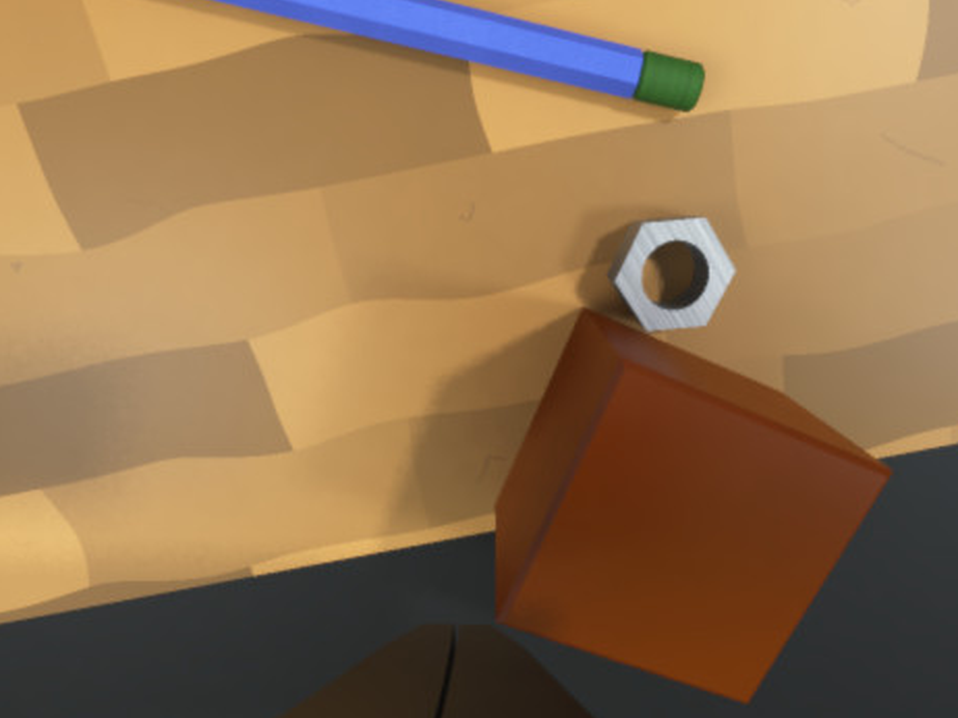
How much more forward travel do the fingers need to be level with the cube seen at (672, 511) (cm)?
2.0
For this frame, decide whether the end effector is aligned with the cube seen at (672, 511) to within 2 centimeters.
no
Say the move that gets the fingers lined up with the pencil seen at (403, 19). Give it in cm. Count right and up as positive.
(-1.3, 10.7)
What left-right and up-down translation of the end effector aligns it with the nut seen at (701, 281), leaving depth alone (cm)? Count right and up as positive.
(5.7, 5.1)
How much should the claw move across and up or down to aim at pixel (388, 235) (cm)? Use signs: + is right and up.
(-2.1, 6.2)
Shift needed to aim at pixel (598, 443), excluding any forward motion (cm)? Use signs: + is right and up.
(2.6, 2.9)
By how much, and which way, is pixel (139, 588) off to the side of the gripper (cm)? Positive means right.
-10.0
